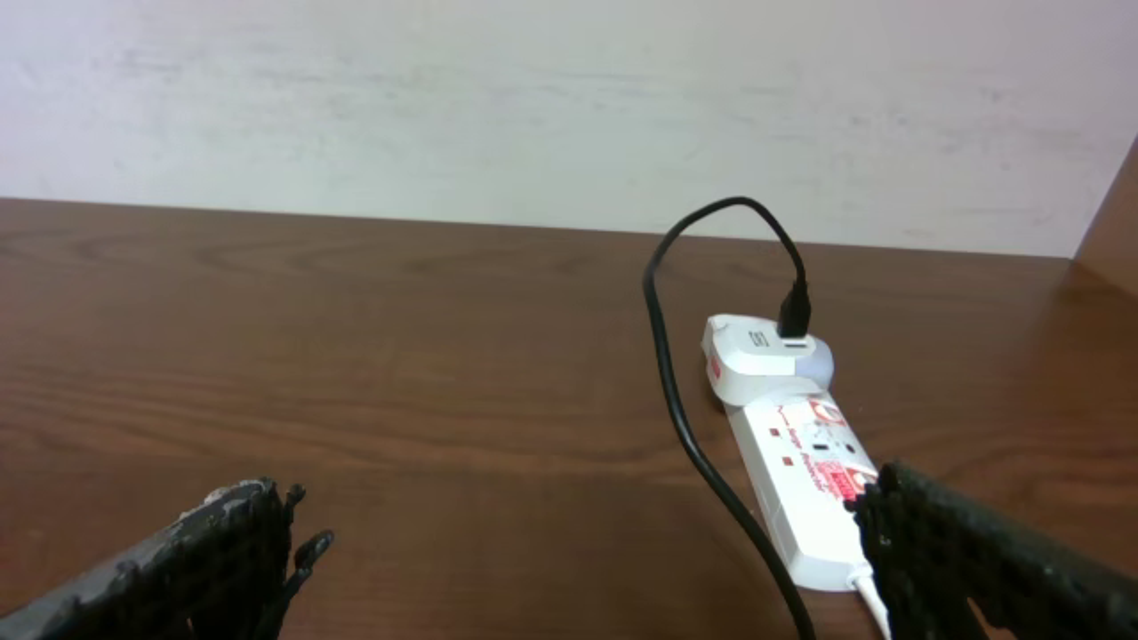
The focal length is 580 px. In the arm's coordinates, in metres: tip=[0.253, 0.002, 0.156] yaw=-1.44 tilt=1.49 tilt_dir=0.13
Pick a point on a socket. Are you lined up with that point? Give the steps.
Socket: at (809, 479)
Spot straight below the gripper: below the picture
Gap right in the picture ≈ 0.134 m
Gap up in the picture ≈ 0.157 m
Picture right, in the arm's axes = (cos(yaw), sin(yaw)) = (cos(-1.44), sin(-1.44)) = (0.130, -0.991)
Picture up, in the arm's axes = (-sin(yaw), cos(yaw)) = (0.991, 0.130)
Move = gap right × picture right + gap up × picture up = 0.134 × (0.130, -0.991) + 0.157 × (0.991, 0.130) = (0.173, -0.112) m
New position = tip + move = (0.253, 0.002) + (0.173, -0.112) = (0.426, -0.110) m
Distance to move = √(0.173² + (-0.112)²) = 0.206 m
Lined up (within 0.02 m)? 0.206 ≥ 0.02, so no
